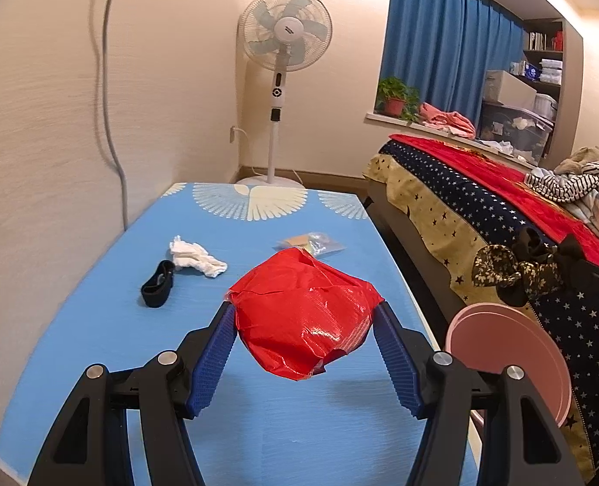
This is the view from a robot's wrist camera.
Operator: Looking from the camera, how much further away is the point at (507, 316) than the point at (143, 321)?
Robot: 2.8 in
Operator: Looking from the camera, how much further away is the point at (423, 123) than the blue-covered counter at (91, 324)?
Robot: 53.5 in
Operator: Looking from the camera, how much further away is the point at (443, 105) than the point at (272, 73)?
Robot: 24.1 in
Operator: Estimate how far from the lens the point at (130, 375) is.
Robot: 2.6 in
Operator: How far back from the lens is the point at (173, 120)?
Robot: 21.3 in
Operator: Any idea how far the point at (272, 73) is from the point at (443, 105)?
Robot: 63.4 in
